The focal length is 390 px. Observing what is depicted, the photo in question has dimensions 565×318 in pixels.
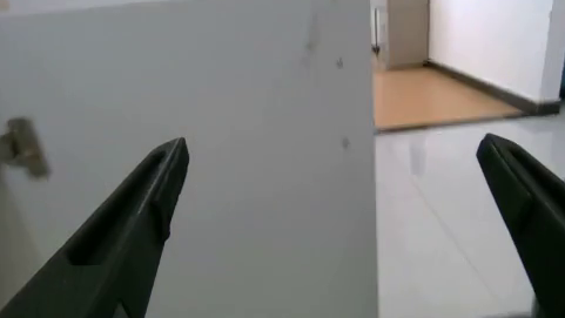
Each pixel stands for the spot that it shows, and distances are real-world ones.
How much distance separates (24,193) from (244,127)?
229 millimetres

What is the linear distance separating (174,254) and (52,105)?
19.7 centimetres

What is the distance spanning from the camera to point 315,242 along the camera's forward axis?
1.530ft

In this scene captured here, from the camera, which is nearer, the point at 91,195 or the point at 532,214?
the point at 532,214

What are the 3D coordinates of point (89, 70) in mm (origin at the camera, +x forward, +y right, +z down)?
(376, -181, -83)

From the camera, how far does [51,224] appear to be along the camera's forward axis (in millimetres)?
411

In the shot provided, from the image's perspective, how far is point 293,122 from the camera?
414mm

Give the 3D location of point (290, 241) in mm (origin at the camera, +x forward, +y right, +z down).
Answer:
(461, 10, 100)

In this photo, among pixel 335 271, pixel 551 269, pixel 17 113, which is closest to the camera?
pixel 551 269

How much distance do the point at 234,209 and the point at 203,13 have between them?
0.207 meters

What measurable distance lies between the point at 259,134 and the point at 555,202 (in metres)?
0.338

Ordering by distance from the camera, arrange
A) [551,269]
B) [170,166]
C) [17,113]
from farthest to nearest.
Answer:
[17,113] → [170,166] → [551,269]

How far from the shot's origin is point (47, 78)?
373mm

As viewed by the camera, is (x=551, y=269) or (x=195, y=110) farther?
(x=195, y=110)

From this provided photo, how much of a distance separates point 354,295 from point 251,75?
1.042 feet

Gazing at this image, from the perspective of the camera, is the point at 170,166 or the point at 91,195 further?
the point at 91,195

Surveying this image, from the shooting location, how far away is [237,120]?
40.8 centimetres

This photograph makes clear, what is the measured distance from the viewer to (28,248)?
414mm

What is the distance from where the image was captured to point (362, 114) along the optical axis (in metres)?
0.417

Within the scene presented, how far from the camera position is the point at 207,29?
379mm

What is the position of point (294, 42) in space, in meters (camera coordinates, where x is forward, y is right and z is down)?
(0.387, 0.012, -0.116)

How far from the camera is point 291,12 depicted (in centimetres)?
37.9

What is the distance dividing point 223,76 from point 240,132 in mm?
59
